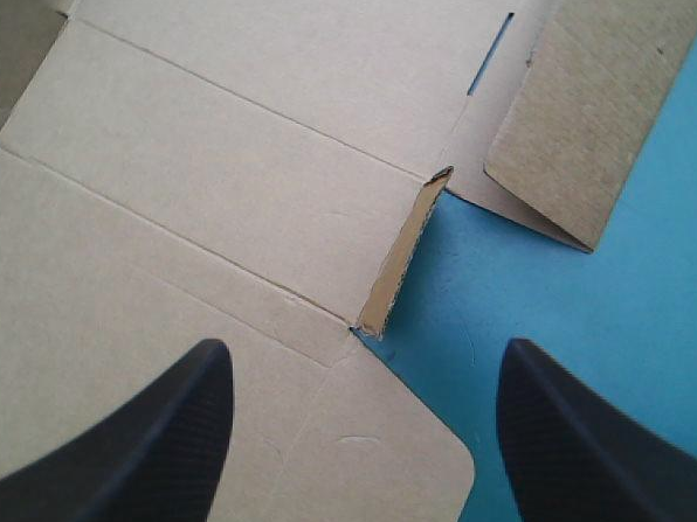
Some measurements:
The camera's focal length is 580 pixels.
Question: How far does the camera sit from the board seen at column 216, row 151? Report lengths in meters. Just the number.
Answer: 0.373

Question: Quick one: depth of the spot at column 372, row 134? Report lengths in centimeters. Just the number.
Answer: 35.8

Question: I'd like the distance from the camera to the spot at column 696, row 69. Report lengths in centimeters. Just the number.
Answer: 33.4

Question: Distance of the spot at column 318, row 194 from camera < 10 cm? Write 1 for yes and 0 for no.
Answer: 0

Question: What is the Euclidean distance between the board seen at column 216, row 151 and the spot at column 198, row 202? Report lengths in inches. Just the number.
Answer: 1.4

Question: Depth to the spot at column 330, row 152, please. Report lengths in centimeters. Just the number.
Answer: 36.1

